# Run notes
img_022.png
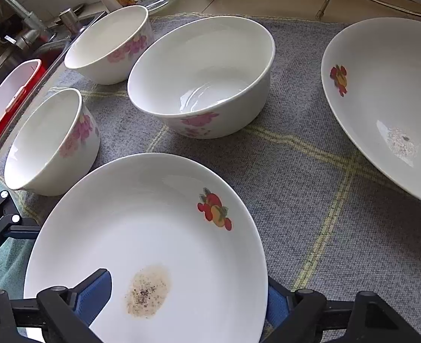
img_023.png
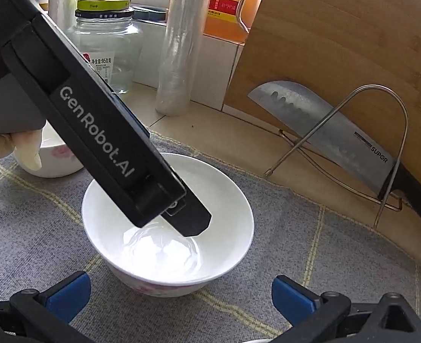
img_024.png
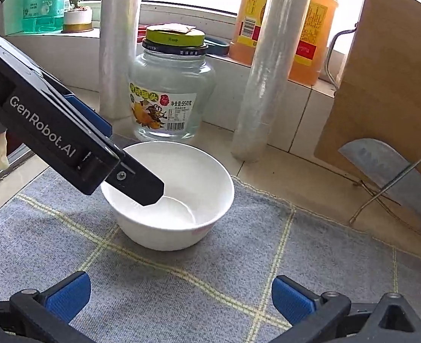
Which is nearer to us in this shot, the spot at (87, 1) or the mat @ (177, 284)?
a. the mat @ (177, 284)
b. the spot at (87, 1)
a. the mat @ (177, 284)
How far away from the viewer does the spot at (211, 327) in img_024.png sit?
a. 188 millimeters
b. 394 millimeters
a. 188 millimeters
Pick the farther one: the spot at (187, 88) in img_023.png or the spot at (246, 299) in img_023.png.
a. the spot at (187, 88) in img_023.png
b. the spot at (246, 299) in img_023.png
a. the spot at (187, 88) in img_023.png
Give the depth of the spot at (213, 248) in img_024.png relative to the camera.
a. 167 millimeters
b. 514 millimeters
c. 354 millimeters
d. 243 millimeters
d. 243 millimeters
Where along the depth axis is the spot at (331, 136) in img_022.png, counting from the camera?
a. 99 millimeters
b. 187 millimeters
b. 187 millimeters
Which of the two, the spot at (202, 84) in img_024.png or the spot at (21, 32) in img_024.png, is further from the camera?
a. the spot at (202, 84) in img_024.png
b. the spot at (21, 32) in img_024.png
b. the spot at (21, 32) in img_024.png
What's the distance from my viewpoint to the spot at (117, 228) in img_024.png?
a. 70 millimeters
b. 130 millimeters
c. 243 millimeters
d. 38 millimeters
c. 243 millimeters
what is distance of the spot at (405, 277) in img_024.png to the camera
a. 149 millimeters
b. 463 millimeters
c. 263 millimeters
c. 263 millimeters
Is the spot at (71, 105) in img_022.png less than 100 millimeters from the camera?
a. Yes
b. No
b. No
